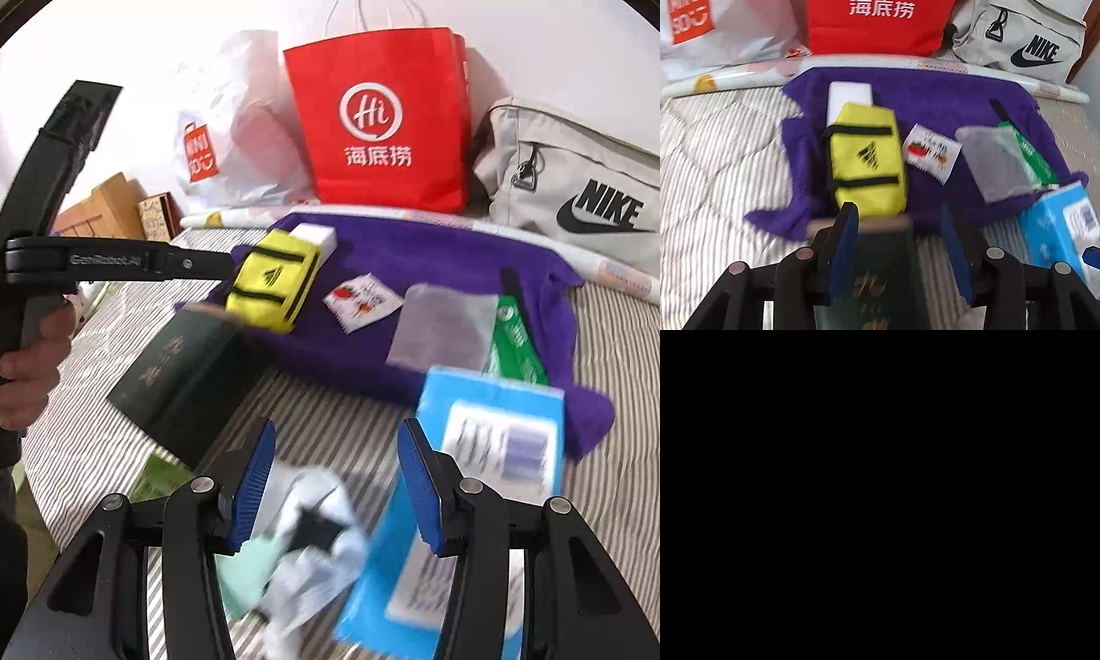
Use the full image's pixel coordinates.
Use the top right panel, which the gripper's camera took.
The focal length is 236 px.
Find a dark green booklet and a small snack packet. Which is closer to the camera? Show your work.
Dark green booklet: pixel (880, 297), depth ≈ 13.0 cm
Small snack packet: pixel (930, 157), depth ≈ 26.3 cm
Depths: 13.0 < 26.3
Answer: dark green booklet
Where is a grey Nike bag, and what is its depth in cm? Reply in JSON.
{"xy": [1022, 36], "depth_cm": 34.7}
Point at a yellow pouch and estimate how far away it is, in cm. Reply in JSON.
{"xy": [865, 159], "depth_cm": 21.0}
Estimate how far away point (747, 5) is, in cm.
20.7
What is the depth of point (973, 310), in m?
0.18
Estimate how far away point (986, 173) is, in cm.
26.8
